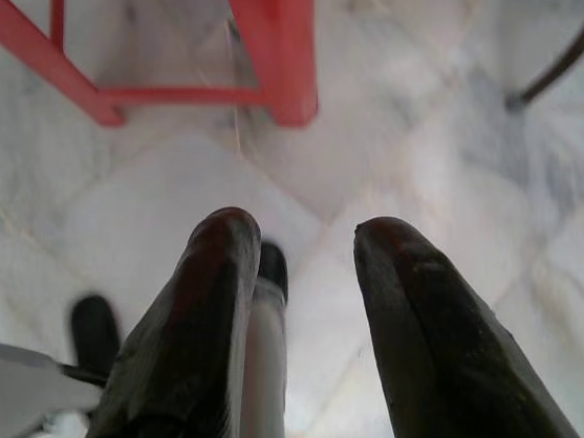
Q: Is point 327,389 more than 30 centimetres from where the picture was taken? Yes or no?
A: Yes.
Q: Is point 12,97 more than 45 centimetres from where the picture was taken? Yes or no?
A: Yes.
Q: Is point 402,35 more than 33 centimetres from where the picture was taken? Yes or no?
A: Yes.
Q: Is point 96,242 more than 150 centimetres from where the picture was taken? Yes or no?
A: No.
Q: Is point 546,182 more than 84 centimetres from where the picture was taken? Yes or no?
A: No.
